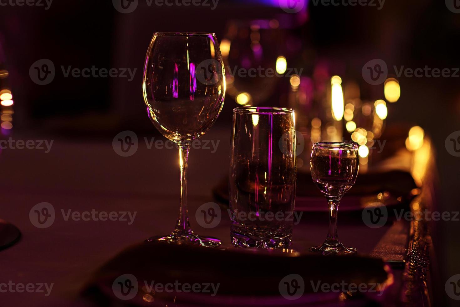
**Question:** Camera-to-wine glass stem @ 183,190 range?
[A] 43 centimeters [B] 158 centimeters [C] 82 centimeters [D] 301 centimeters
**Answer:** [C] 82 centimeters

**Question:** Tell me the distance from the camera to the wine glass @ 184,104.
[A] 38 centimeters [B] 80 centimeters [C] 171 centimeters
**Answer:** [B] 80 centimeters

**Question:** depth of point 212,210
[A] 267 centimeters [B] 187 centimeters [C] 92 centimeters [D] 131 centimeters
**Answer:** [C] 92 centimeters

**Question:** how far between point 382,179 and the wine glass @ 184,104
[A] 28 centimeters [B] 58 centimeters
**Answer:** [A] 28 centimeters

**Question:** How far would I have to move to get from the wine glass stem @ 183,190 to point 196,74 in a straight line?
[A] 24 centimeters [B] 12 centimeters
**Answer:** [B] 12 centimeters

**Question:** which one is more distant point 197,125 or point 382,179
[A] point 197,125 [B] point 382,179
**Answer:** [B] point 382,179

**Question:** How far off is point 196,74 from whoever took this picture?
[A] 240 centimeters [B] 138 centimeters [C] 80 centimeters
**Answer:** [C] 80 centimeters

